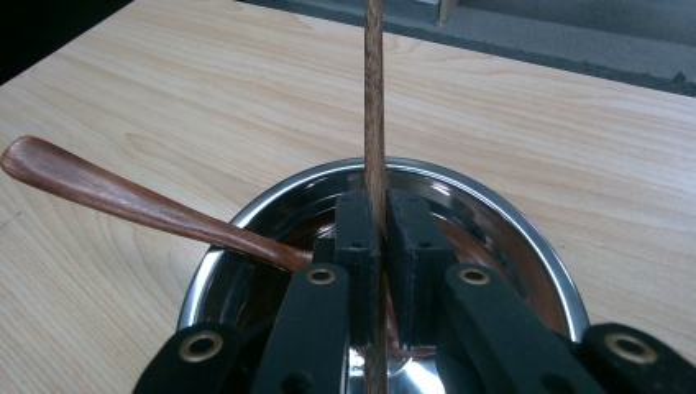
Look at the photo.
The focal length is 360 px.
Question: Distance of the surface at column 54, row 224 from the lens in meters? Leave out the unit.
Answer: 0.217

Question: The bowl located at column 527, row 224 — depth in meters? Leave out the unit.
Answer: 0.133

Question: what depth is the surface at column 202, row 227 at
Measure in meters. Leave out the unit.
Answer: 0.134

Question: Judge whether the surface at column 442, row 215 lies more than 0.31 metres away from the camera.
Answer: no

Question: closer one? the surface at column 163, row 143 / the surface at column 445, row 18
Answer: surface at column 163, row 143

